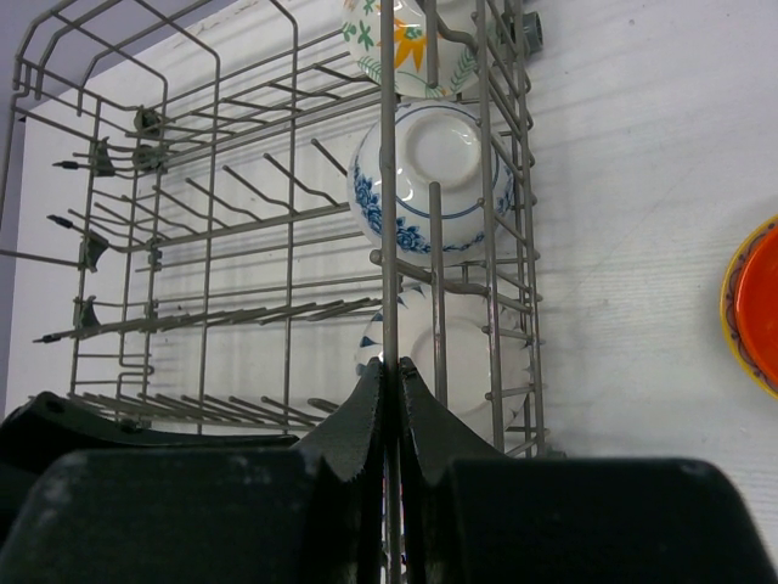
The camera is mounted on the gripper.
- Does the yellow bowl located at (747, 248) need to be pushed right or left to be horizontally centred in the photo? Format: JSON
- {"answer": "left"}
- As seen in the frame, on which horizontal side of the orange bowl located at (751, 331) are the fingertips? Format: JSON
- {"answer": "left"}
